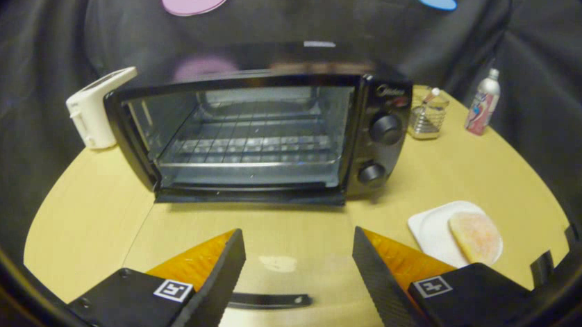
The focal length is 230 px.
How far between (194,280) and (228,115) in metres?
0.405

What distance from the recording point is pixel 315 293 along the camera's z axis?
0.733 feet

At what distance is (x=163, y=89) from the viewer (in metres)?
0.191

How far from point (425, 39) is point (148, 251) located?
961mm

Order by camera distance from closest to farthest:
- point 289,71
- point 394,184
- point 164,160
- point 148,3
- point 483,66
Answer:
point 289,71 → point 164,160 → point 394,184 → point 148,3 → point 483,66

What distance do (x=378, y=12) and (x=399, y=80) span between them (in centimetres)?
55.9

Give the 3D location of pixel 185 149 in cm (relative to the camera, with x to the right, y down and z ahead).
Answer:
(-17.2, -2.3, 34.5)

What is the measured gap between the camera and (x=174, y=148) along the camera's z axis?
328 mm

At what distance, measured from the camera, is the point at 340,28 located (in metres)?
0.561

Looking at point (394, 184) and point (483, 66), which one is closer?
point (394, 184)

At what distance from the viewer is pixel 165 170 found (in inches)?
11.72

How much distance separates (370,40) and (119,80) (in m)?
0.738

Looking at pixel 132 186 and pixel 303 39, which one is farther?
pixel 303 39

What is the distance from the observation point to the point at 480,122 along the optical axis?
430 mm

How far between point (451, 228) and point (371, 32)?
0.657 meters

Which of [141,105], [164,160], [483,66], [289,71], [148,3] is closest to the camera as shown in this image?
[289,71]

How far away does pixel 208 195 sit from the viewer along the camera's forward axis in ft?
1.000

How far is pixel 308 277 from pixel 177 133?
31.2 centimetres

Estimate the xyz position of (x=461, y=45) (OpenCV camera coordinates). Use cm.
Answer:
(63.1, -48.6, 54.9)

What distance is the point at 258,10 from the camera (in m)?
0.518

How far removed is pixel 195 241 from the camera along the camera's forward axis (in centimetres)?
28.0

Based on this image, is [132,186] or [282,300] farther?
[132,186]

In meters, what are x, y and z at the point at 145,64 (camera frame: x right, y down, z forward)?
(-0.539, -0.393, 0.628)
